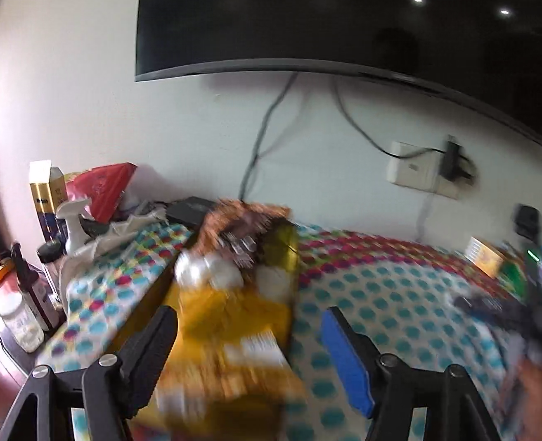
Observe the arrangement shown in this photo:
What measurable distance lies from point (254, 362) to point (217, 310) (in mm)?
64

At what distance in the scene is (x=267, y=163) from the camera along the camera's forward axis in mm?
514

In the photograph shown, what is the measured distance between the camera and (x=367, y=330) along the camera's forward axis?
0.276 m

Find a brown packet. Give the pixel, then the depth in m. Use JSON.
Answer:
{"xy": [240, 227], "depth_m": 0.292}

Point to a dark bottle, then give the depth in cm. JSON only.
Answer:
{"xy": [33, 285], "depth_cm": 30.2}

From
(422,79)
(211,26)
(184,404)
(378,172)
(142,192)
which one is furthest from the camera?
(142,192)

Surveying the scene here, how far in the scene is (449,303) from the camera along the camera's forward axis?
316 mm

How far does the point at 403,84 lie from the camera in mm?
314

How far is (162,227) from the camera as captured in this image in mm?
457

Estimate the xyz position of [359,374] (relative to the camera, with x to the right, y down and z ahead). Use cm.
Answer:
(3.0, 4.9, 6.8)

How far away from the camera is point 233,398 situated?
127mm

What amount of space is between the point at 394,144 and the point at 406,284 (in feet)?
0.852

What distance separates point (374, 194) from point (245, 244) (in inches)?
12.91

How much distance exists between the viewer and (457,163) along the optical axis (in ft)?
1.218

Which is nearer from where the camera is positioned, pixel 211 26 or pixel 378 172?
pixel 211 26

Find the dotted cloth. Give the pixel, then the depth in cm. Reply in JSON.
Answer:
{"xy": [368, 310], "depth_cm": 31.0}

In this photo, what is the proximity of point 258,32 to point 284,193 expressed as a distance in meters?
0.323

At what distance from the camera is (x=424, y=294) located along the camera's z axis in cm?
33.9

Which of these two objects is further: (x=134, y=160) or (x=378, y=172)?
(x=134, y=160)

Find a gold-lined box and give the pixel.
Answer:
(285,252)

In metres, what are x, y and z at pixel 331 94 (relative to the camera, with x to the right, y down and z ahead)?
(0.118, -0.238, 0.430)

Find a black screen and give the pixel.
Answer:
(335,16)

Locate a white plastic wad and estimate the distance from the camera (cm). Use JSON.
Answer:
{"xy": [207, 268], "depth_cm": 23.6}
